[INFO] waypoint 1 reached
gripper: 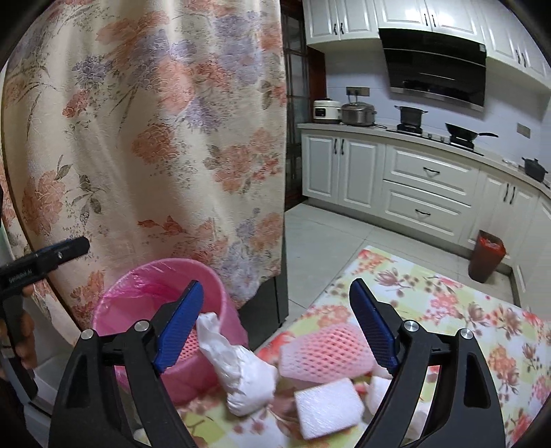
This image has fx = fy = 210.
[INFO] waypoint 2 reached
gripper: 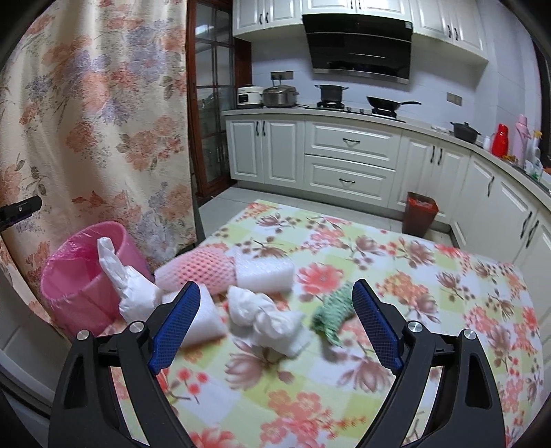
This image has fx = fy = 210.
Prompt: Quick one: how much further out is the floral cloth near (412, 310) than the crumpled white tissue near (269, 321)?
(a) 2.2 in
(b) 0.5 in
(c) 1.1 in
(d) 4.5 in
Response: (a) 2.2 in

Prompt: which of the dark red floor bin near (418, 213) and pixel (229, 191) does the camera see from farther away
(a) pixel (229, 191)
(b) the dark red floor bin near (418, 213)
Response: (a) pixel (229, 191)

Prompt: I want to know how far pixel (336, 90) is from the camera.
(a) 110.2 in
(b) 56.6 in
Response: (b) 56.6 in

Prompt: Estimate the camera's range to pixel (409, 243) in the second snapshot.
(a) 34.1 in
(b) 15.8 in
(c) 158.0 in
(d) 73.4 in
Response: (b) 15.8 in

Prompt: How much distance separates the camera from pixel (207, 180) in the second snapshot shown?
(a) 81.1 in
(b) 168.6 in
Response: (a) 81.1 in

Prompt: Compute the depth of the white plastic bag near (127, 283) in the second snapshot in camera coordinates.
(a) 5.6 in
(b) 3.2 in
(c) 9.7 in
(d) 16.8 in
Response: (c) 9.7 in

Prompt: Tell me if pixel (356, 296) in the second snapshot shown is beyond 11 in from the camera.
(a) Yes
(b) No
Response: (b) No

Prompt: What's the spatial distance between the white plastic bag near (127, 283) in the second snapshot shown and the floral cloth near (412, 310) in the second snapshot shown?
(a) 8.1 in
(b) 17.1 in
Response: (b) 17.1 in

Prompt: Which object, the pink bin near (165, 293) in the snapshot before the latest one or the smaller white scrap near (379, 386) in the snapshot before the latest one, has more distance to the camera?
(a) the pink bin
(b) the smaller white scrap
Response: (a) the pink bin

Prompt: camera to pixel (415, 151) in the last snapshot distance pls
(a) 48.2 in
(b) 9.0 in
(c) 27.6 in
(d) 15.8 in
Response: (a) 48.2 in

